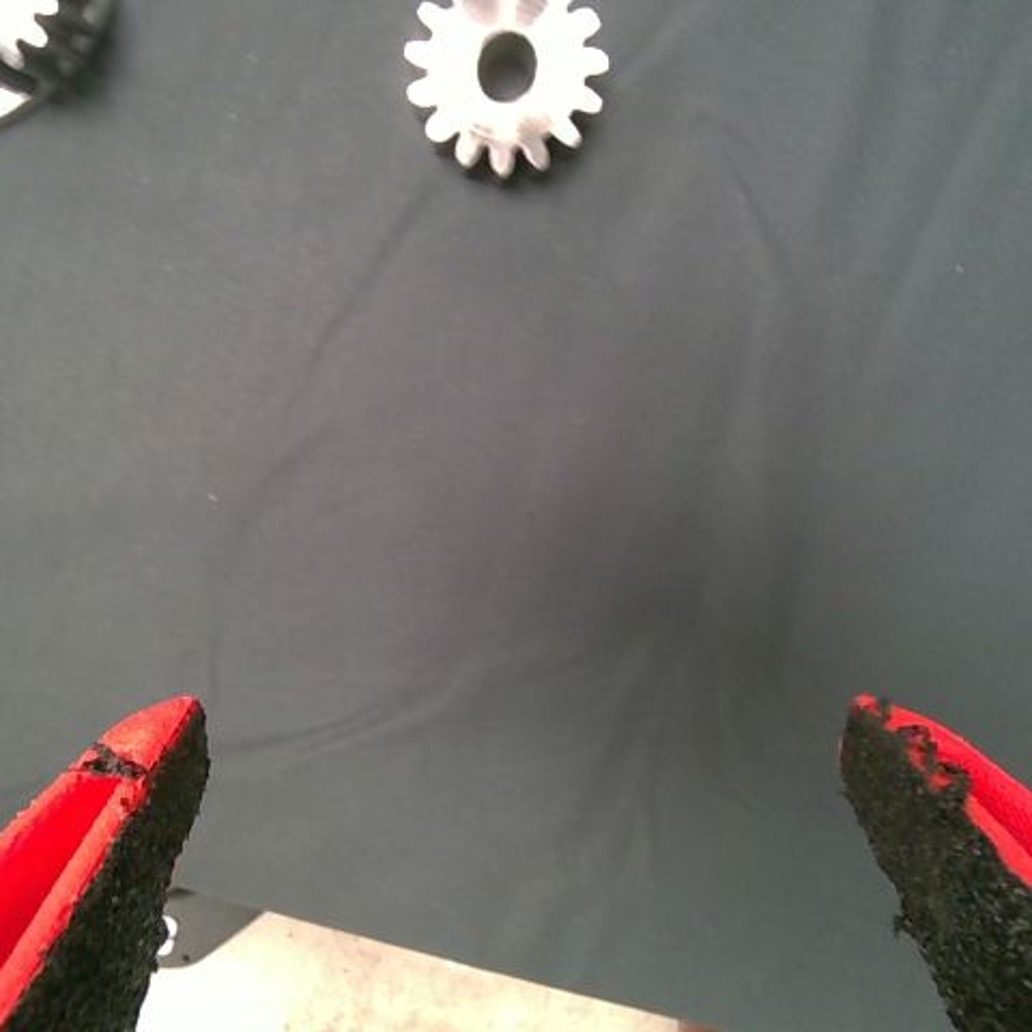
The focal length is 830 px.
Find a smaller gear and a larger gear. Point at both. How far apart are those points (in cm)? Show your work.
Smaller gear: pixel (20, 44), depth: about 20.6 cm
Larger gear: pixel (545, 31), depth: about 20.5 cm
Gap across the image: about 13.2 cm
Depth gap = 20.6 - 20.5 = 0.1 cm
Straight-line distance = sqrt(gap across the image^2 + depth gap^2) = sqrt(13.2^2 + 0.1^2) = 13.2 cm
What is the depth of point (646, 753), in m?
0.293
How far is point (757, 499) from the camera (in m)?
0.266
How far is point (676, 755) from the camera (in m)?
0.293
